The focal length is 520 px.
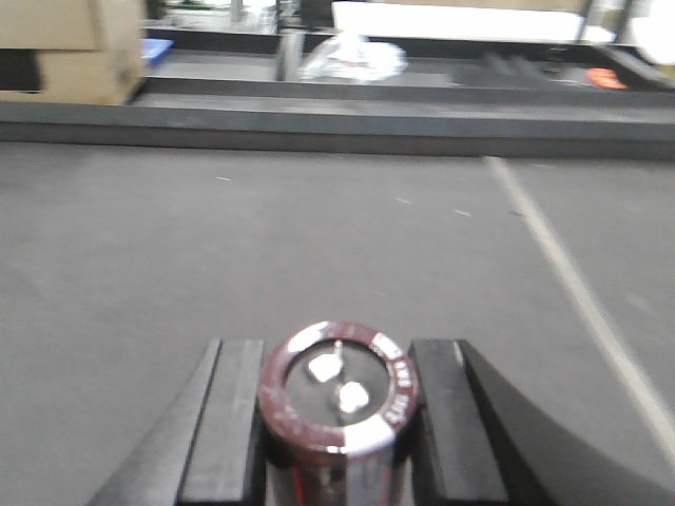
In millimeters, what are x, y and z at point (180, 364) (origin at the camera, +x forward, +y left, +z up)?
(552, 165, -135)

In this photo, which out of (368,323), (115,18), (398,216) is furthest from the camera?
(115,18)

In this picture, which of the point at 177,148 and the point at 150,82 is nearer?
the point at 177,148

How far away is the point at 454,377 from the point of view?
10.0 centimetres

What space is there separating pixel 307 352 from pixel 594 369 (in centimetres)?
56.7

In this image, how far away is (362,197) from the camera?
86.4 cm

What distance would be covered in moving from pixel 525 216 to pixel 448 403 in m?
0.803

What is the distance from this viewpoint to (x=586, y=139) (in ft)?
3.333

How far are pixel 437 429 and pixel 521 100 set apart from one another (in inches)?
50.89

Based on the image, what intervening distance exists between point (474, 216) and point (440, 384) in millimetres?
764

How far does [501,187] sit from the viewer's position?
92.1 centimetres

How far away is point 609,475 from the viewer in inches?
2.78

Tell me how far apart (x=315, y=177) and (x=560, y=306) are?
1.484ft

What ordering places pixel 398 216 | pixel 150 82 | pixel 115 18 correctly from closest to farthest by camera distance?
pixel 398 216 → pixel 115 18 → pixel 150 82

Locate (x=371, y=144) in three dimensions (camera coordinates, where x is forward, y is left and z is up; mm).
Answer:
(1000, -68, 179)

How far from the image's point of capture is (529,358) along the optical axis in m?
0.584

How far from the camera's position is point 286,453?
9.4cm

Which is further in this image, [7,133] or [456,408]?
[7,133]

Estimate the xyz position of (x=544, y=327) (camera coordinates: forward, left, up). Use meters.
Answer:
(0.629, -0.252, -0.109)

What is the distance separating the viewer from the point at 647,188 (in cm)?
94.5

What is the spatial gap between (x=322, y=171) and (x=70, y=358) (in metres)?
0.524

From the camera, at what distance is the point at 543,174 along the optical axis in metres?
0.971
